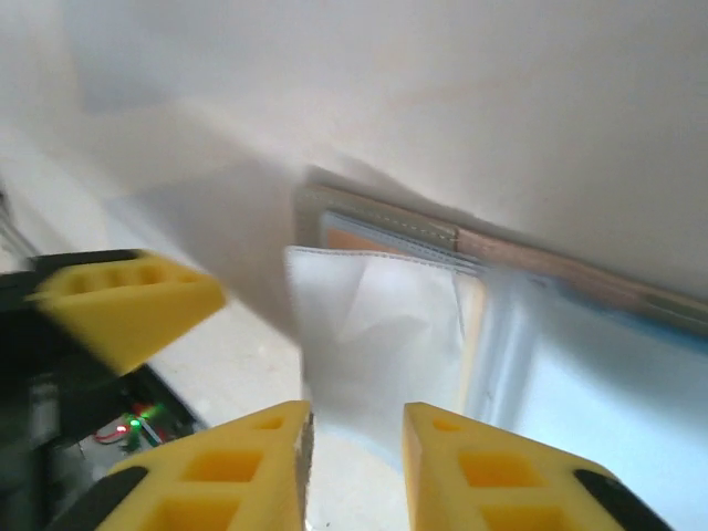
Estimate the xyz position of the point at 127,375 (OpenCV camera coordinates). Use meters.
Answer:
(-0.185, 0.091, 0.356)

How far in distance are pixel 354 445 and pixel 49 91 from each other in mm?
279

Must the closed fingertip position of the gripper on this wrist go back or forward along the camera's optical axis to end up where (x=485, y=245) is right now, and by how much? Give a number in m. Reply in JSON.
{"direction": "forward", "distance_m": 0.019}

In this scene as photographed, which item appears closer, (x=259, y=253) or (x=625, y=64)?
(x=625, y=64)

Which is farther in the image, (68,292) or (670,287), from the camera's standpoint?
(68,292)

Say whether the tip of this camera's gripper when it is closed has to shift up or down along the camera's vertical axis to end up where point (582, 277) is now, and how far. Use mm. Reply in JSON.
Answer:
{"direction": "up", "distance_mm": 31}

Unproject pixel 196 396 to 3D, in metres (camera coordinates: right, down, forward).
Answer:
(-0.108, 0.091, 0.300)

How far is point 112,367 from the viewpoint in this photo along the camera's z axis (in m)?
0.180

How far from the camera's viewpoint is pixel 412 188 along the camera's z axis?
0.122 meters

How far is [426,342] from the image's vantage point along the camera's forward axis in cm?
13.5

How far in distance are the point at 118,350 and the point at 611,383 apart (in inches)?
6.79

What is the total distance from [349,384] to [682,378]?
0.105 metres

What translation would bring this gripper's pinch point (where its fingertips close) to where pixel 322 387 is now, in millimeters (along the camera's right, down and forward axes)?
(-13, 17, 85)

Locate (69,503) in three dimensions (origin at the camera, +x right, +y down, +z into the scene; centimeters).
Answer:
(-10.0, 8.5, 15.3)

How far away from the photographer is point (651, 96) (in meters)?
0.080

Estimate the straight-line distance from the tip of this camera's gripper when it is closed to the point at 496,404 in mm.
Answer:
55

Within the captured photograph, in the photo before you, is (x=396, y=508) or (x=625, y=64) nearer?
(x=625, y=64)

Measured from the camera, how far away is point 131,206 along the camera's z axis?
0.253m

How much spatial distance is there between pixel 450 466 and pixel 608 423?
6.7 cm

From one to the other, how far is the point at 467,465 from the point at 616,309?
5.4 centimetres

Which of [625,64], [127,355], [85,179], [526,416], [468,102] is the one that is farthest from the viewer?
[85,179]

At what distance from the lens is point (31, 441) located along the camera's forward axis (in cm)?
14.9

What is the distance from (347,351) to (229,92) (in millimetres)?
104

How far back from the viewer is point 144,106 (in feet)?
0.658

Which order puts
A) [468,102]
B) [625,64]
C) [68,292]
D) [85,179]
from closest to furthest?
[625,64]
[468,102]
[68,292]
[85,179]

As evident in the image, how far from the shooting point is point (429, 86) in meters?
0.107

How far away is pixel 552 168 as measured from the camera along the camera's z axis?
0.315 feet
